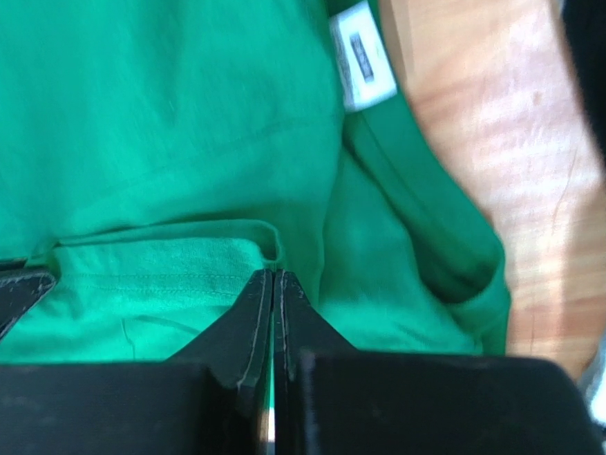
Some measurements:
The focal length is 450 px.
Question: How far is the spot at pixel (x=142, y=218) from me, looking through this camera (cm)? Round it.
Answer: 20 cm

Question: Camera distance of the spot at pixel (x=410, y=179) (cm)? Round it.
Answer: 17 cm

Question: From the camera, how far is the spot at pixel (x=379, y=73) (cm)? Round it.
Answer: 16 cm

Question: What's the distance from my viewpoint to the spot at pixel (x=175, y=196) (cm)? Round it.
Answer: 19 cm

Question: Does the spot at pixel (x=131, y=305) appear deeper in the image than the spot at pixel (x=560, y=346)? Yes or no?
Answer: yes

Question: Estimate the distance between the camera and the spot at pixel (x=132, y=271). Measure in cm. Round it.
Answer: 21 cm

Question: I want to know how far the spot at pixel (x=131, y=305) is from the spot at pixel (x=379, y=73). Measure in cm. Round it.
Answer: 16 cm

